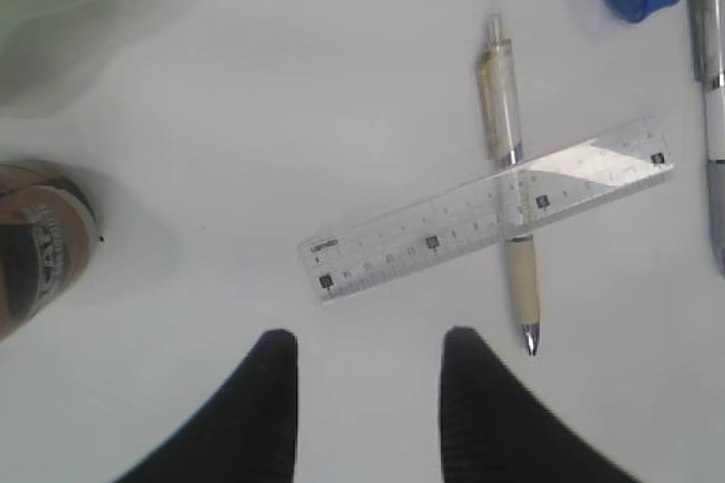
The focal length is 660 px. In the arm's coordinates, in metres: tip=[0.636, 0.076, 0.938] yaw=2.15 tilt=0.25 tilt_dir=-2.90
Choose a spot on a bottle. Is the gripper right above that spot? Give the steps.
Bottle: pixel (10, 227)
Spot straight below the gripper: (333, 221)
Error right in the picture ~ -0.101 m
Error up in the picture ~ 0.011 m
Picture right, in the arm's axes = (cos(yaw), sin(yaw)) = (cos(2.15), sin(2.15)) = (-0.547, 0.837)
Picture up, in the arm's axes = (-sin(yaw), cos(yaw)) = (-0.837, -0.547)
Move = error right * picture right + error up * picture up = -0.101 * (-0.547, 0.837) + 0.011 * (-0.837, -0.547) = (0.046, -0.091) m
Goal = tip + move = (0.636, 0.076) + (0.046, -0.091) = (0.682, -0.015) m
Length of the move = sqrt(0.046**2 + (-0.091)**2) = 0.102 m
Lined up (within 0.02 m)? 0.102 >= 0.02, so no
